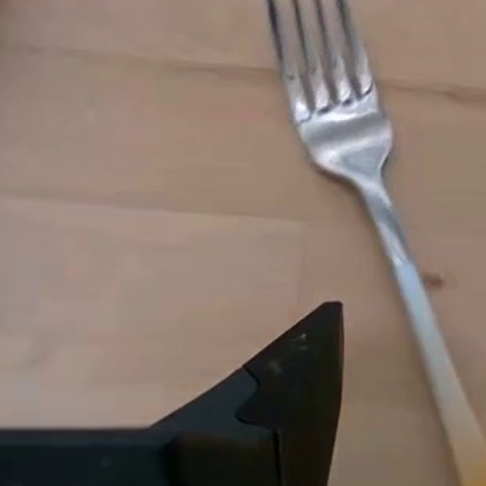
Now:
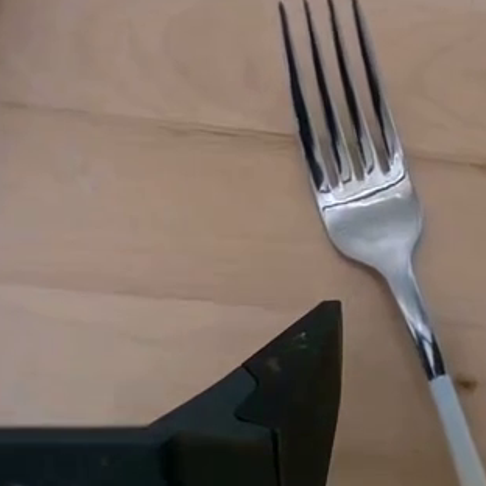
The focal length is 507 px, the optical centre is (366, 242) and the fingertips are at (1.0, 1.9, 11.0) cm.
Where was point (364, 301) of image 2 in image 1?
[338, 209]
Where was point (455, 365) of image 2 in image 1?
[423, 264]
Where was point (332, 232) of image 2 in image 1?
[311, 153]
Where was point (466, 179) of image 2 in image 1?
[434, 105]
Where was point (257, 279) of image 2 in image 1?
[243, 193]
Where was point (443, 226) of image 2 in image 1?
[412, 146]
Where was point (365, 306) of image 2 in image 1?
[339, 213]
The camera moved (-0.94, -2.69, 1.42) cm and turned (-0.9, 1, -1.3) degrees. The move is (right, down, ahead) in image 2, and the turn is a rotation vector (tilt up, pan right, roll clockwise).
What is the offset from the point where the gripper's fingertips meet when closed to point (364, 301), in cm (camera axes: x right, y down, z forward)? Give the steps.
In image 1: (338, 209)
Lens distortion: small
With the camera's turn undone = (338, 209) rotated by (0.9, -1, 1.3) degrees = (330, 200)
Shift in y = 200 - 301 = -101 px
Pixels from centre = 200 - 242 = -42 px
Depth = (focal length * move down - pixels from centre * move ahead) / shift = (507 * (-2.69) - (-42) * 1.42) / (-101) = (-1363.83 - (-59.64)) / (-101) = -1304.19 / (-101) = 12.9 cm
Right of the camera = (x - centre x) * depth / focal length = (364 - 366) * 12.9 / 507 = -0.1 cm
Down from the camera = (y - centre y) * depth / focal length = (301 - 242) * 12.9 / 507 = 1.5 cm
Offset = (right, down, depth) - fingertips = (-0.1, 1.5, 12.9) - (1.0, 1.9, 11.0) = (-1.1, -0.4, 1.9) cm
If I closed now, would that point be between the fingertips? no
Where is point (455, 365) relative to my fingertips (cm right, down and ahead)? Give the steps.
In image 1: (423, 264)
Lens distortion: small
With the camera's turn undone = (423, 264) rotated by (0.9, -1, 1.3) degrees = (414, 257)
Shift in y = 257 - 365 = -108 px
Pixels from centre = 257 - 242 = 15 px
Depth = (focal length * move down - pixels from centre * move ahead) / shift = (507 * (-2.69) - 15 * 1.42) / (-108) = (-1363.83 - 21.3) / (-108) = -1385.13 / (-108) = 12.8 cm
Right of the camera = (x - centre x) * depth / focal length = (455 - 366) * 12.8 / 507 = 2.2 cm
Down from the camera = (y - centre y) * depth / focal length = (365 - 242) * 12.8 / 507 = 3.1 cm
Offset = (right, down, depth) - fingertips = (2.2, 3.1, 12.8) - (1.0, 1.9, 11.0) = (1.2, 1.2, 1.8) cm
If I closed now, would that point be between the fingertips? maybe
